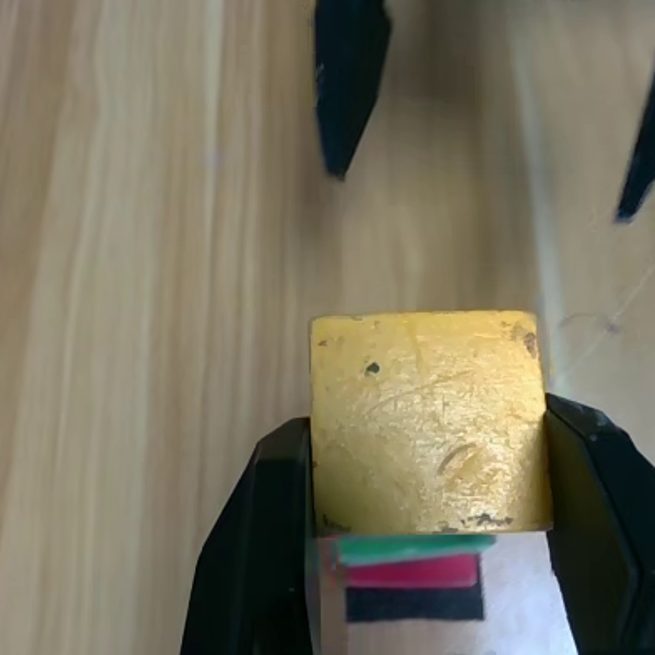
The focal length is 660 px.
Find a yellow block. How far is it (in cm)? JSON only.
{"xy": [428, 418], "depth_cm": 11.5}
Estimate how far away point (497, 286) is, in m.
0.27
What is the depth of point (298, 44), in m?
0.31
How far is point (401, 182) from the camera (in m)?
0.28
